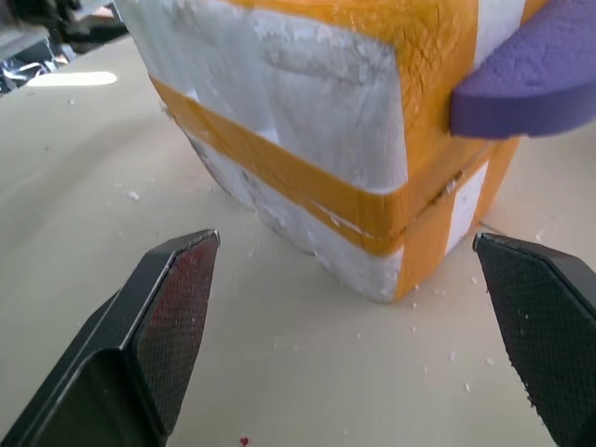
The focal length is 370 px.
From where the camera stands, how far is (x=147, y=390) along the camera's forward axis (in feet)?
0.202

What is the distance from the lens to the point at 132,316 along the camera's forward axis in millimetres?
62

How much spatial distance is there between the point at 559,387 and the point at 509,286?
24mm

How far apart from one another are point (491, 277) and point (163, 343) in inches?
3.14

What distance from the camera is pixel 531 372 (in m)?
0.075

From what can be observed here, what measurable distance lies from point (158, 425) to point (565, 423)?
2.89 inches

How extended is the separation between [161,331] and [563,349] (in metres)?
0.073

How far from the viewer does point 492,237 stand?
9.8 cm

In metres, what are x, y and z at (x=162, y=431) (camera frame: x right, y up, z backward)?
(-0.024, -0.038, -0.066)

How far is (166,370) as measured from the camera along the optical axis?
0.222 feet

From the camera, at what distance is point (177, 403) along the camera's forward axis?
0.236ft

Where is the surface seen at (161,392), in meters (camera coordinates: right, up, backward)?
(-0.024, -0.031, -0.066)

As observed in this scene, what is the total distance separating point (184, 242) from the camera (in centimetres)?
8.7

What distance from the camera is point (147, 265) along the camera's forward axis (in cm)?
7.5

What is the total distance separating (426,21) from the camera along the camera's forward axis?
0.319ft

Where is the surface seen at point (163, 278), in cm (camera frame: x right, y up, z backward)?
(-2.5, -1.1, -7.1)
